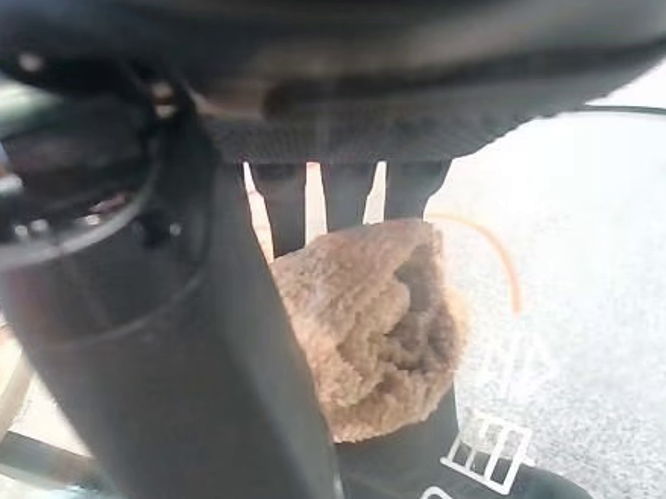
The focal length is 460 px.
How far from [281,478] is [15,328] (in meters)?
0.042

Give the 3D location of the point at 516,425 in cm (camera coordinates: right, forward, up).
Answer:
(6.1, 15.4, -5.9)

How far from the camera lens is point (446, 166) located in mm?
118

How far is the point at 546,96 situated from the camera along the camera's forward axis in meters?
0.057

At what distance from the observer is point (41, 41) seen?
0.147 ft

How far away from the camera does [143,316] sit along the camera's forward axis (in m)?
0.051

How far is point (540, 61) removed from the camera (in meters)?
0.053

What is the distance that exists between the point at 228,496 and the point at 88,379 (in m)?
0.028

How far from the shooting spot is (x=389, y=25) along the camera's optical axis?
4.7 centimetres

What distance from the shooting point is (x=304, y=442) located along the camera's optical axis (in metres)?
0.068

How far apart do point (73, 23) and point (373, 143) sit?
3.8cm

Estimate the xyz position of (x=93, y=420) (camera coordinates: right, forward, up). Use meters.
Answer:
(-0.031, 0.057, -0.022)

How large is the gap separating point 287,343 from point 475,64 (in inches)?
1.73

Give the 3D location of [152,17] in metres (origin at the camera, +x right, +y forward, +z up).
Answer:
(-0.017, 0.044, 0.021)

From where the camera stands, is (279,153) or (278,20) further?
(279,153)

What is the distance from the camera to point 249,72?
50mm

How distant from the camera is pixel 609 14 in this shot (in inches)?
1.95

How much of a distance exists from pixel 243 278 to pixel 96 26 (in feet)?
0.102
